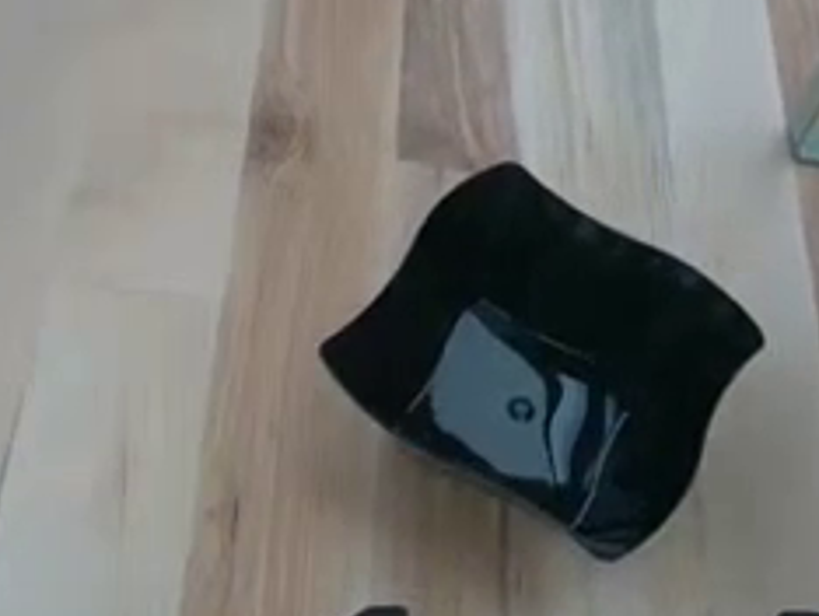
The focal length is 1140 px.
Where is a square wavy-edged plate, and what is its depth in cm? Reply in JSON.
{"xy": [551, 355], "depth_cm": 31.5}
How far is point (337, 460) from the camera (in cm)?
28.6
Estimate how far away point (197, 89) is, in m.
0.334
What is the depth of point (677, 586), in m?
0.291
